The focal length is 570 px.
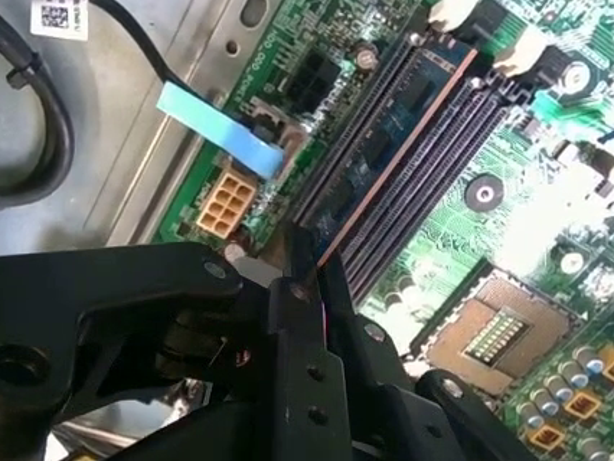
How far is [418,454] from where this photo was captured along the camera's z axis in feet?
0.27

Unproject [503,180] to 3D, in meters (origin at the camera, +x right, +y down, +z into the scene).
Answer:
(0.059, -0.015, 0.175)

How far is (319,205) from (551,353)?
0.10 metres

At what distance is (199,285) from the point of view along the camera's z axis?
10.5 cm

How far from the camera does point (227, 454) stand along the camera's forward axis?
76 mm

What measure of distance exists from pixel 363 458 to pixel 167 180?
0.12 meters

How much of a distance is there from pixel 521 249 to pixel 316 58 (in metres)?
0.09

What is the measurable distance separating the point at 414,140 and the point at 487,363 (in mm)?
89

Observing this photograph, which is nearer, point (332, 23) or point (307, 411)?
point (307, 411)

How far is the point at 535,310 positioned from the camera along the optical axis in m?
0.19

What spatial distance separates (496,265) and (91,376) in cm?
13.7

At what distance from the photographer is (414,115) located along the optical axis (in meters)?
0.16

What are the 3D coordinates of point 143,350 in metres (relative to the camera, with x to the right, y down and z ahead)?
(-0.030, 0.022, 0.103)

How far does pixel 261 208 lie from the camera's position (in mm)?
169

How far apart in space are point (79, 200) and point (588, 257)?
166mm

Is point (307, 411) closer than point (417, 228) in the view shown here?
Yes

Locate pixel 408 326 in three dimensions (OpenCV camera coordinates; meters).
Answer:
(0.034, 0.033, 0.194)

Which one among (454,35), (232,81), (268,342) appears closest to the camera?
(268,342)

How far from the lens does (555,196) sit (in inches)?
7.00

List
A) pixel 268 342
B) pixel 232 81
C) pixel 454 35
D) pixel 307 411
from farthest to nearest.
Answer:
1. pixel 232 81
2. pixel 454 35
3. pixel 268 342
4. pixel 307 411

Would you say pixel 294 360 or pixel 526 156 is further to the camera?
pixel 526 156

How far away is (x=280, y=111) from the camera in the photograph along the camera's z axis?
0.16m

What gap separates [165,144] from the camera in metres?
0.17
